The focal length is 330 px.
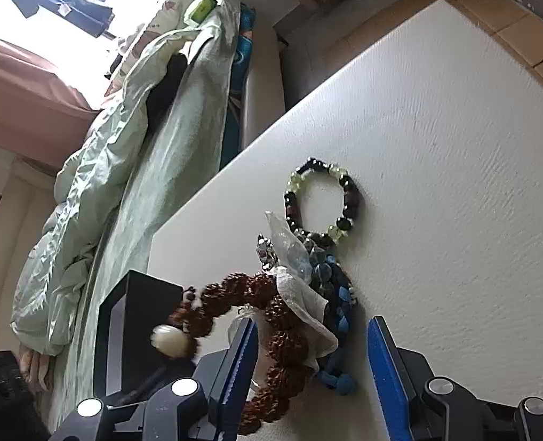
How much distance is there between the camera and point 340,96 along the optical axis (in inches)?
9.58

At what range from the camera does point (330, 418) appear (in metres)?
0.14

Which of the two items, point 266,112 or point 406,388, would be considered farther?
point 266,112

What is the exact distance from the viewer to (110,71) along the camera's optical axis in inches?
82.18

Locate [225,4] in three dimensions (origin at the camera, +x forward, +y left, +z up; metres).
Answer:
(1.167, 0.222, 0.918)

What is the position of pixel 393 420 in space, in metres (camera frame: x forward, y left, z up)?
(0.067, -0.030, -0.050)

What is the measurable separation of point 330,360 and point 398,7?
1306mm

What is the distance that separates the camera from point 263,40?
1.26 meters

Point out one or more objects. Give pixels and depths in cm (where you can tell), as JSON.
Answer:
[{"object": "clear plastic bag", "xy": [288, 243]}, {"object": "green-and-dark bead bracelet", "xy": [350, 195]}, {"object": "black box", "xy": [123, 328], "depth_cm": 25.3}, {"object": "blue bead string", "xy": [342, 312]}]

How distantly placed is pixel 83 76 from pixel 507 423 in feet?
8.48

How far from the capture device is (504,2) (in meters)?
0.62

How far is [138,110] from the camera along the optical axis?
0.76 metres

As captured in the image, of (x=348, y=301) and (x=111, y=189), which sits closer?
(x=348, y=301)

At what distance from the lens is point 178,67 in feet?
2.67

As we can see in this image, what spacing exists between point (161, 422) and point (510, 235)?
14.2cm

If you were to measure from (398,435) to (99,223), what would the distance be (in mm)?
911

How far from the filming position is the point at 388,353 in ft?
0.27
